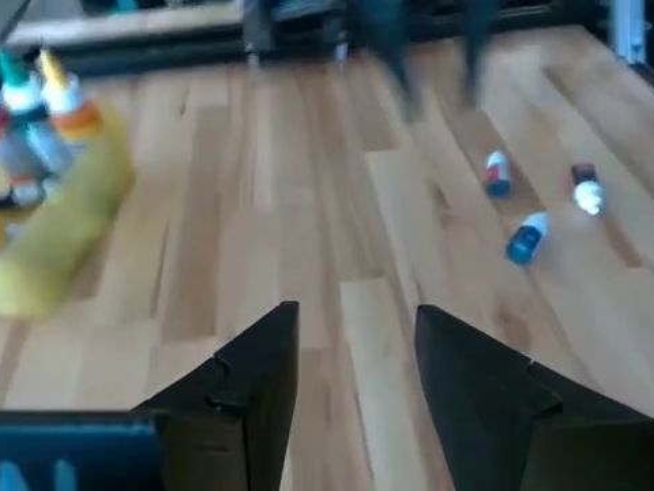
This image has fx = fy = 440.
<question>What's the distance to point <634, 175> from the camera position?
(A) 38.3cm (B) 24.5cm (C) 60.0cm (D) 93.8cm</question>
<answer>(A) 38.3cm</answer>
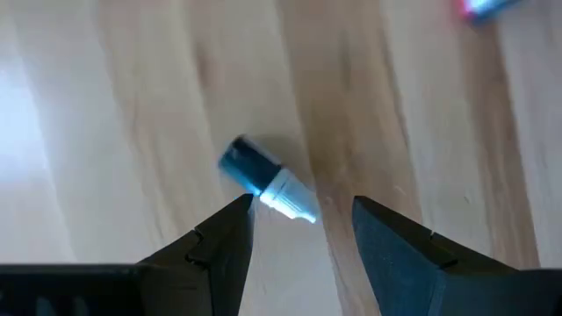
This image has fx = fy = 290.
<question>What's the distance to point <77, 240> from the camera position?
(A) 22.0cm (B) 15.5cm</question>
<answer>(B) 15.5cm</answer>
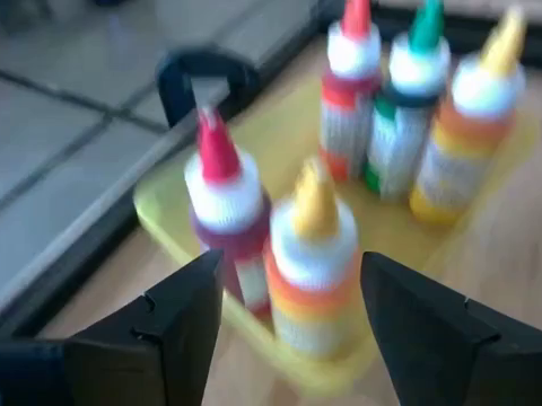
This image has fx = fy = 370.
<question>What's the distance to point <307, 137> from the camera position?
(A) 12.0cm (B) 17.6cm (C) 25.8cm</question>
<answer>(C) 25.8cm</answer>
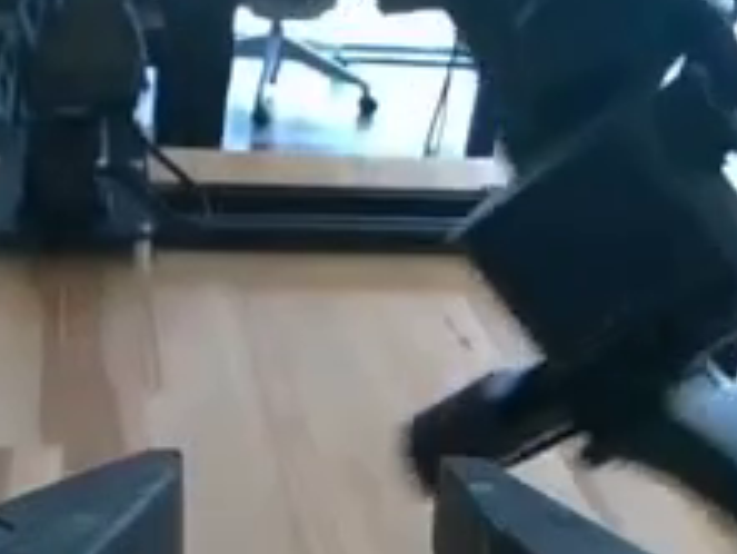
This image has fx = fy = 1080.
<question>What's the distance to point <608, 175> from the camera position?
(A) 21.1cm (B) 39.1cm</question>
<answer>(A) 21.1cm</answer>
